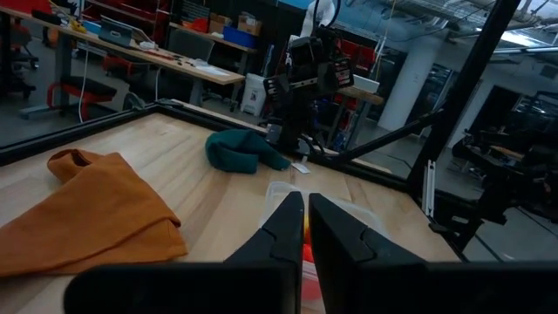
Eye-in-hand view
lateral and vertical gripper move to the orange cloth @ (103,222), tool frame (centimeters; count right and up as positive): -20.5, -11.4
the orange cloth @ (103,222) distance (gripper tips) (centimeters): 28.9
